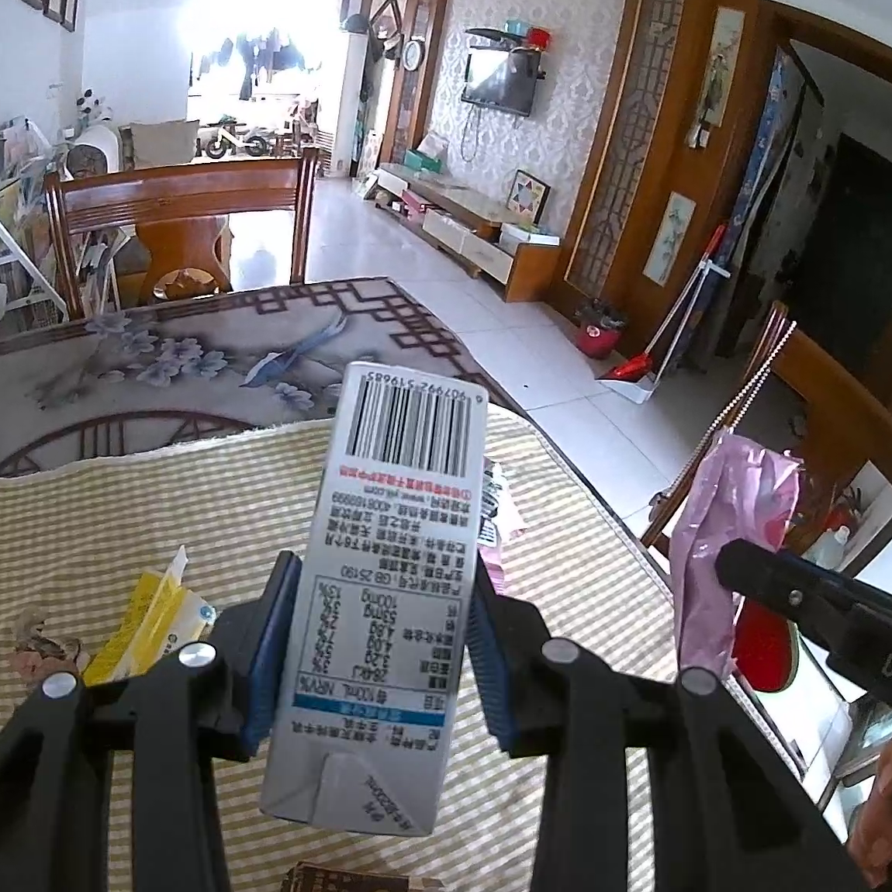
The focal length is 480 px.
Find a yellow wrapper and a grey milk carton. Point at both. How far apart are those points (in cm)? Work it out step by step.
Yellow wrapper: at (151, 623), depth ≈ 25.7 cm
Grey milk carton: at (392, 568), depth ≈ 9.7 cm
Gap across the image ≈ 16.8 cm
Depth gap = 25.7 - 9.7 = 16.0 cm
Distance = sqrt(gap across the image^2 + depth gap^2) = sqrt(16.8^2 + 16.0^2) = 23.2 cm
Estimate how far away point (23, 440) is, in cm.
39.2
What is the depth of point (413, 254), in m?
2.968
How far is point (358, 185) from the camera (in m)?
4.206
